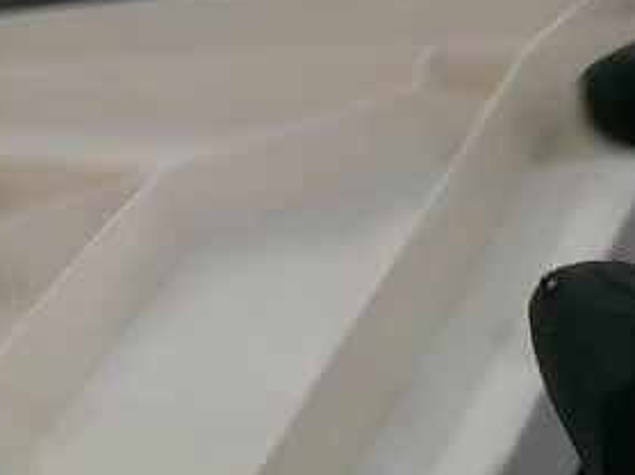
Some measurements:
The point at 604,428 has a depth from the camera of 9.2 centimeters.
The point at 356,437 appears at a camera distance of 20.7 centimeters.
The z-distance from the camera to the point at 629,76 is 13.9 centimeters.
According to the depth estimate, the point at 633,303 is 8.6 centimeters from the camera.
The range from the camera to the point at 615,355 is 8.9 centimeters.
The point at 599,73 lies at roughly 14.4 centimeters from the camera.
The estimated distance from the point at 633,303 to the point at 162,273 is 22.9 centimeters.
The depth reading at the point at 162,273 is 30.1 centimeters.
